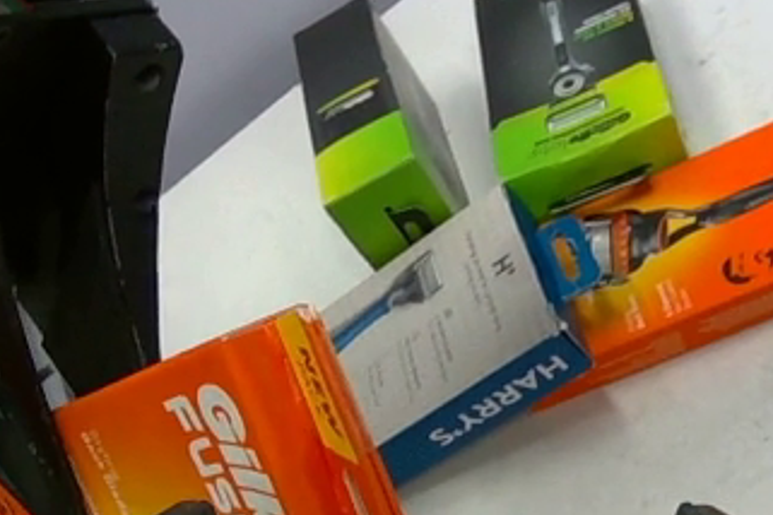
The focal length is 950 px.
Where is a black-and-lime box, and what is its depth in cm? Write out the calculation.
Location: (581, 116)
Endpoints: (489, 104), (654, 52)
Size in pixels = √((654 − 489)² + (104 − 52)²) = 173 px
Physical size ≈ 9.5 cm
Depth = focal length × physical size ÷ size in pixels = 950 × 9.5 ÷ 173 = 52.2 cm
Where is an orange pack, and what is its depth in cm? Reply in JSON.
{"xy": [735, 237], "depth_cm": 45.2}
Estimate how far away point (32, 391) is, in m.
0.223
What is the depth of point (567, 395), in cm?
47.3
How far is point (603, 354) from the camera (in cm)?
45.2
